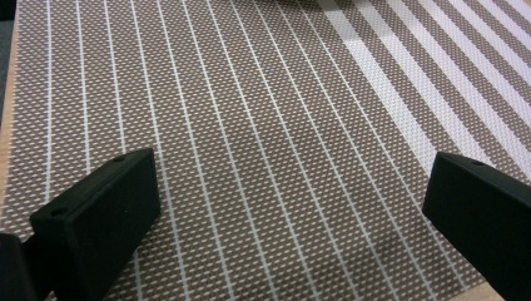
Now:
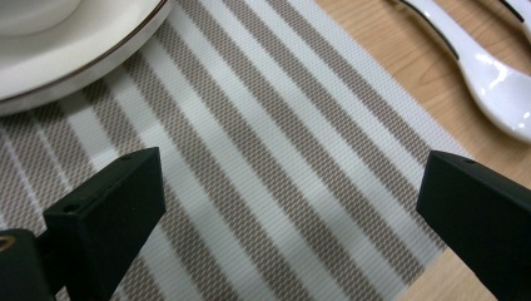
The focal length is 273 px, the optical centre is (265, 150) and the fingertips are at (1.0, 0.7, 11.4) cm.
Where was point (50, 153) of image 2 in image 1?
[313, 29]
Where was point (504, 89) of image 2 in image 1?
out of view
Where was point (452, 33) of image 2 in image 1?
out of view
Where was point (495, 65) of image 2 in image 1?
out of view
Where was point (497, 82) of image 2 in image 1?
out of view
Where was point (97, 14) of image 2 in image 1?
out of view
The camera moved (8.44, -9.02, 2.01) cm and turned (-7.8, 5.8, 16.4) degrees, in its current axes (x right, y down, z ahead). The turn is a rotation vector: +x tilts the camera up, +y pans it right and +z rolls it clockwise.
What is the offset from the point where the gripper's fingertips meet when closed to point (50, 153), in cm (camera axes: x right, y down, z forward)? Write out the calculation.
Match in image 1: (313, 29)
Lens distortion: small
With the camera's turn undone = (313, 29) rotated by (7.8, -5.8, -16.4) degrees = (244, -23)
Shift in x = 244 - 50 = 194 px
Pixels from centre = 244 - 265 = -21 px
Depth = (focal length * move right - pixels from centre * move ahead) / shift = (273 * 8.44 - (-21) * 2.01) / 194 = (2304.12 - (-42.21)) / 194 = 2346.33 / 194 = 12.1 cm
Right of the camera ≈ -9.7 cm
Down from the camera ≈ 0.1 cm
Offset = (right, down, depth) - fingertips = (-9.7, 0.1, 12.1) - (1.0, 0.7, 11.4) = (-10.7, -0.6, 0.7) cm
Between the fingers? no
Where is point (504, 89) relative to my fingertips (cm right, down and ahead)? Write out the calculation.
Match in image 1: out of view, so can't triangulate
Depth ≈ 14.1 cm
Right of the camera ≈ 12.5 cm
Down from the camera ≈ -3.2 cm
Offset = (right, down, depth) - fingertips = (12.5, -3.2, 14.1) - (1.0, 0.7, 11.4) = (11.5, -3.9, 2.7) cm
Between the fingers? no
